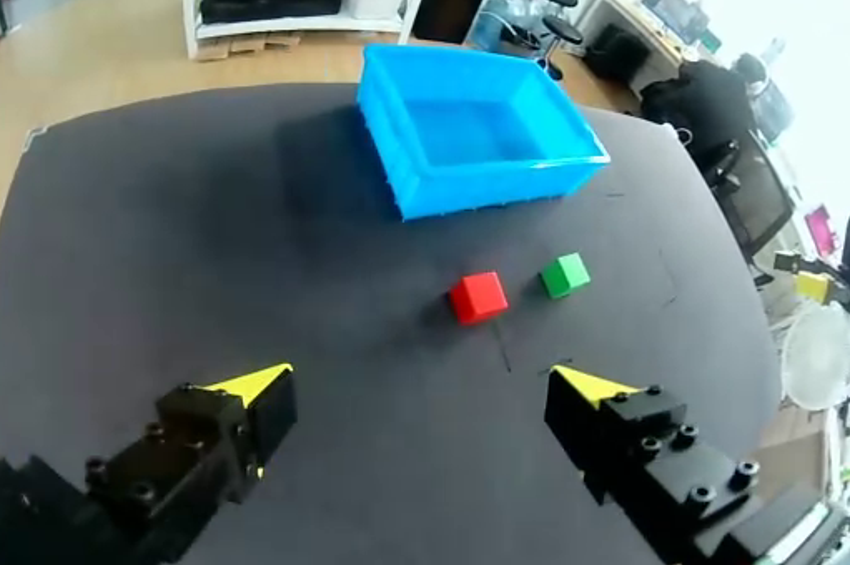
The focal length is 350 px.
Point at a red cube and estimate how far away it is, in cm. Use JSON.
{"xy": [476, 298], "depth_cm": 24.8}
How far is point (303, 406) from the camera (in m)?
0.21
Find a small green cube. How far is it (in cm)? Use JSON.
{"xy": [564, 276], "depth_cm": 28.7}
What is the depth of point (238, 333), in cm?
21.6
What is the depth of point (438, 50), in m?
0.32
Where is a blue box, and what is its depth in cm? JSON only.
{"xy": [473, 128], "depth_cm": 37.9}
